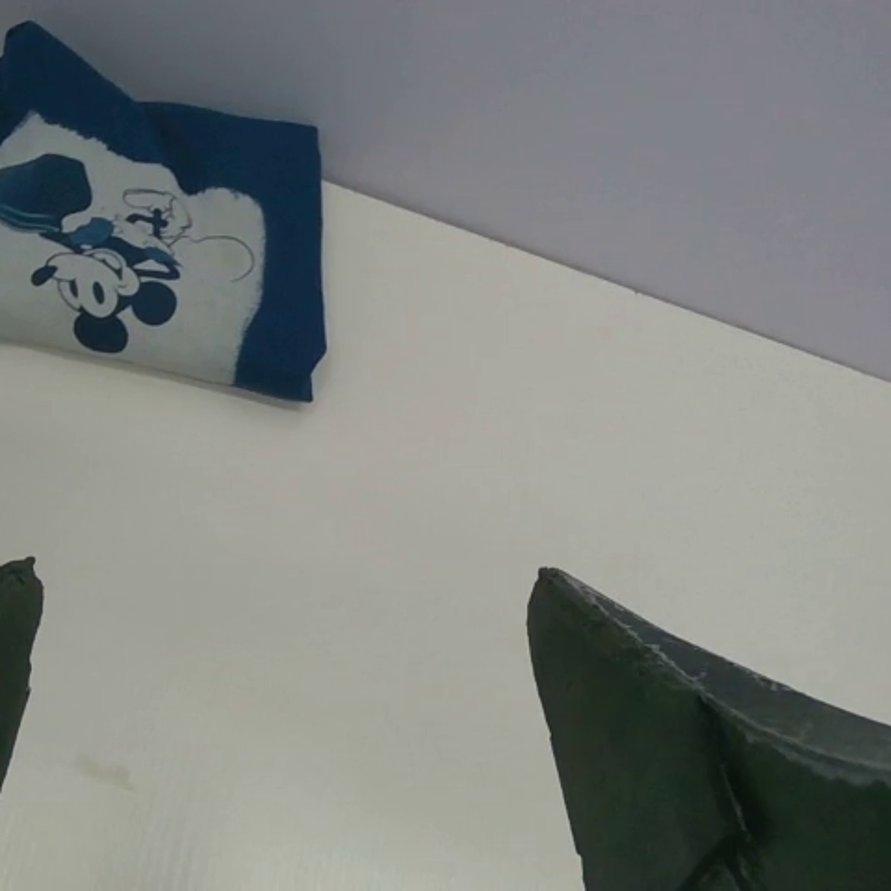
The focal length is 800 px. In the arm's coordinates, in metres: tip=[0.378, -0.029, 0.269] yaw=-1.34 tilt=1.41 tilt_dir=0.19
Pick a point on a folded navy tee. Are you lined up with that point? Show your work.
Folded navy tee: pixel (125, 260)
Going straight down, the gripper lands at: (180, 801)
Gap right in the picture ≈ -0.060 m
Gap up in the picture ≈ 0.269 m
Picture right, in the arm's axes = (cos(yaw), sin(yaw)) = (cos(-1.34), sin(-1.34)) = (0.229, -0.973)
Picture up, in the arm's axes = (-sin(yaw), cos(yaw)) = (0.973, 0.229)
Move = gap right × picture right + gap up × picture up = -0.060 × (0.229, -0.973) + 0.269 × (0.973, 0.229) = (0.248, 0.120) m
New position = tip + move = (0.378, -0.029) + (0.248, 0.120) = (0.626, 0.091) m
Length of the move = √(0.248² + 0.120²) = 0.276 m
Lined up (within 0.02 m)? 0.276 ≥ 0.02, so no
